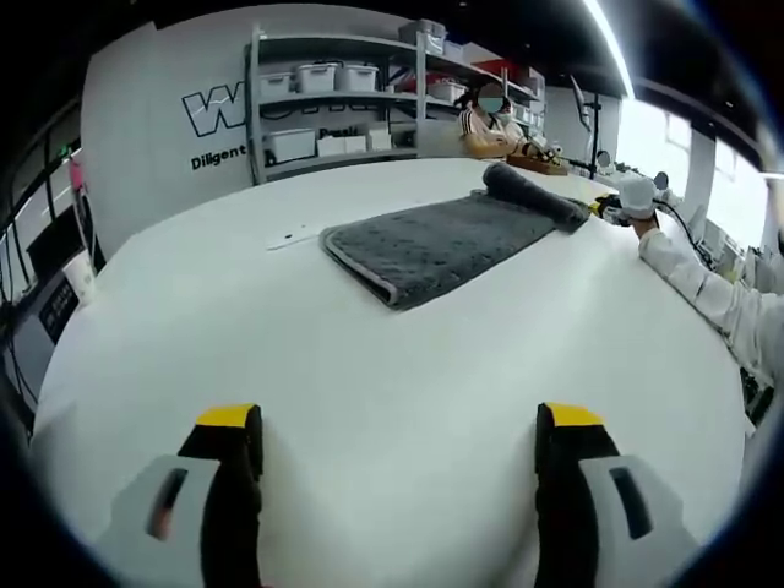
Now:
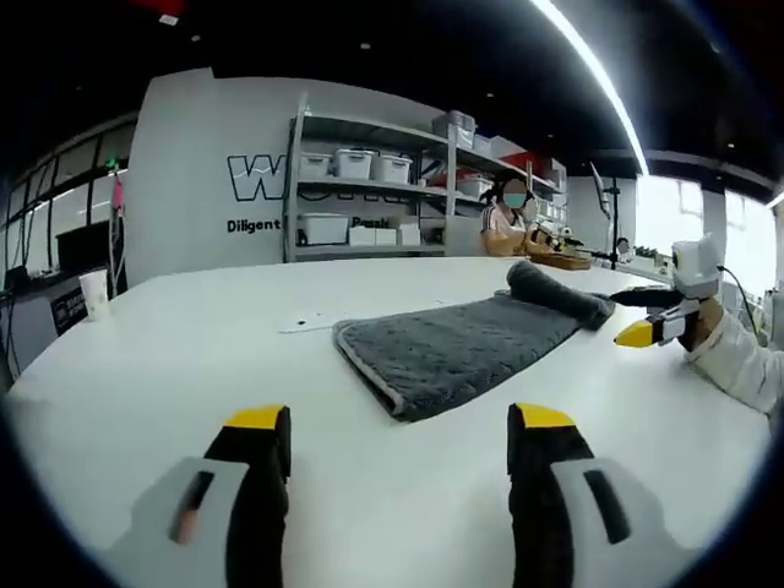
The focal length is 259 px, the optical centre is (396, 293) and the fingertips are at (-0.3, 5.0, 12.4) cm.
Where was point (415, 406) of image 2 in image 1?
[408, 294]
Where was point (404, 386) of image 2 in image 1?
[396, 278]
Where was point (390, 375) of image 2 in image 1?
[380, 269]
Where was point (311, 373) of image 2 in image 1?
[305, 280]
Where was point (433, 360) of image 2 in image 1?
[418, 254]
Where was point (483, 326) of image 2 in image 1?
[461, 222]
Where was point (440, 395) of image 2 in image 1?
[428, 283]
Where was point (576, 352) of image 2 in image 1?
[553, 248]
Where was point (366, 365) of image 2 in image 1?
[358, 263]
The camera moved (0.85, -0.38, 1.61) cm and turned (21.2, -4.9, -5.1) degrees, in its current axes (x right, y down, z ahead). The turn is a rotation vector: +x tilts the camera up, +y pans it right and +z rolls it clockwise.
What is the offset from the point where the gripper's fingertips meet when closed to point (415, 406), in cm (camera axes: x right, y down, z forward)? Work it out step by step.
Same point in image 1: (408, 294)
Lens distortion: too large to triangulate
Depth ≈ 16.1 cm
Right of the camera ≈ 1.3 cm
Down from the camera ≈ 7.5 cm
Offset = (right, down, depth) - fingertips = (1.3, 7.5, 16.1) - (-0.3, 5.0, 12.4) = (1.6, 2.5, 3.7) cm
Between the fingers? no
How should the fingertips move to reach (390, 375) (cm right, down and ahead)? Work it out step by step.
Same point in image 1: (380, 269)
Lens distortion: too large to triangulate
Depth ≈ 19.0 cm
Right of the camera ≈ -0.5 cm
Down from the camera ≈ 6.2 cm
Offset = (right, down, depth) - fingertips = (-0.5, 6.2, 19.0) - (-0.3, 5.0, 12.4) = (-0.2, 1.2, 6.6) cm
Between the fingers? no
